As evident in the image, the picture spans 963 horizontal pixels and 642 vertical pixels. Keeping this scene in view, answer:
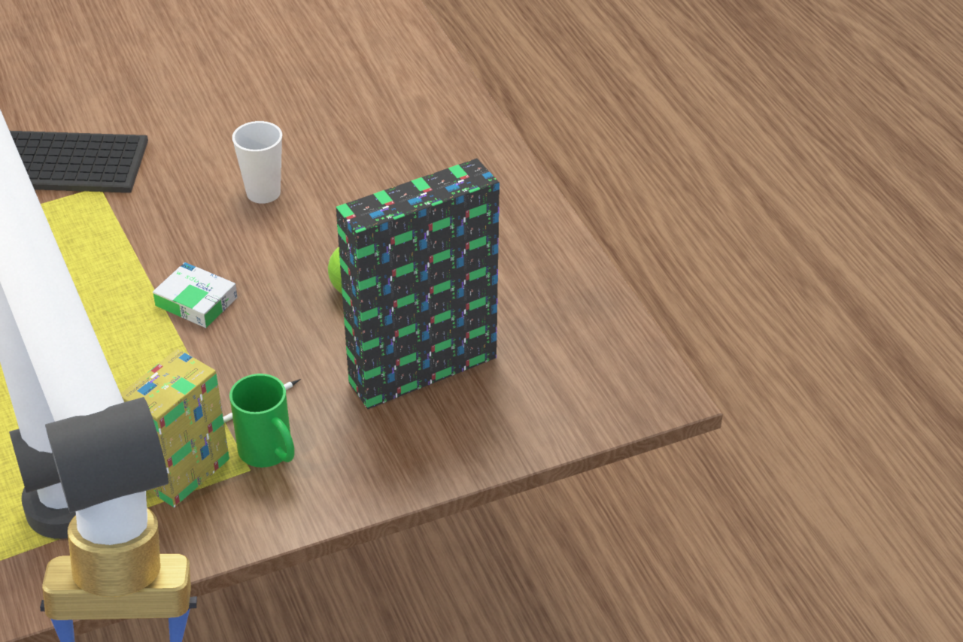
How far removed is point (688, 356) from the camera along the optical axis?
3244 millimetres

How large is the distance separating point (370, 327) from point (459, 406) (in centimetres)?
18.1

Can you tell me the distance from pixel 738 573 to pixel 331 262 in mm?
1060

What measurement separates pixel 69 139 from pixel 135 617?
1281mm

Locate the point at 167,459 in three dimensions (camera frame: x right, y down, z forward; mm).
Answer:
(-374, 165, 1909)

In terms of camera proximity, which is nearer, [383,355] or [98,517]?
[98,517]

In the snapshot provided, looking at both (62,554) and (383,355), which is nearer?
(62,554)

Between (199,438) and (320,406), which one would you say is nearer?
(199,438)

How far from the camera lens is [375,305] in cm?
197.4

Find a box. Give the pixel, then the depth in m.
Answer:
(420, 280), 1.987 m

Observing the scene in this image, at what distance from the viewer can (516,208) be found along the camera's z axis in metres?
2.390

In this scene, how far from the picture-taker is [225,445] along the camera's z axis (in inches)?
78.80

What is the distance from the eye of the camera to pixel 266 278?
2273 millimetres

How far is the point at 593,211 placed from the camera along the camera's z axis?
3.577 m

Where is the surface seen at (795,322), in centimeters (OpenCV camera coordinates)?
(65.1, 0.2, 332.0)

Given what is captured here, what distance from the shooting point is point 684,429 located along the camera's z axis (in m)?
2.076

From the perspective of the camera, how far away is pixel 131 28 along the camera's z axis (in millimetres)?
2734

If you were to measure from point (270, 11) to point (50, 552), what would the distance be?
1.194 metres
